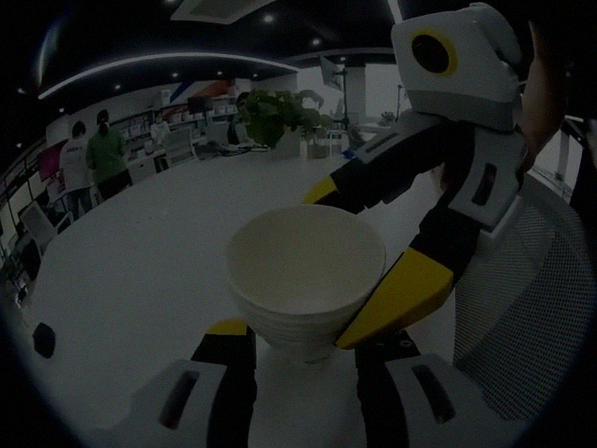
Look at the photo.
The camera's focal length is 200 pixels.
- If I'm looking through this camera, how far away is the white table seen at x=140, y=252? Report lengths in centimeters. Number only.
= 26.8
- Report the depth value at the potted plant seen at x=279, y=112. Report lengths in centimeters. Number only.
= 61.3
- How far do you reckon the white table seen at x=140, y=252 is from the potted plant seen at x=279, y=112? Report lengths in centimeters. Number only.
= 60.2
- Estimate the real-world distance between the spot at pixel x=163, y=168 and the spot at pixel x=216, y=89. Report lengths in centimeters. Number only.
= 420.6
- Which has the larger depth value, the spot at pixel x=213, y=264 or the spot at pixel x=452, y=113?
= spot at pixel x=213, y=264
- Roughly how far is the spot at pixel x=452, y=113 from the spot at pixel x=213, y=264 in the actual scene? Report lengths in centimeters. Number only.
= 29.9
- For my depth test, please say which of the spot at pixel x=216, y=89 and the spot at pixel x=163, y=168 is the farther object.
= spot at pixel x=216, y=89
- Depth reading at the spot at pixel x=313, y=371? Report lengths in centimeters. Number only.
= 13.2
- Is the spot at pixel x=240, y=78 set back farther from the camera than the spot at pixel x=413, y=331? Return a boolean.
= true
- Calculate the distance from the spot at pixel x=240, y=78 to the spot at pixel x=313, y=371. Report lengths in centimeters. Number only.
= 745.2
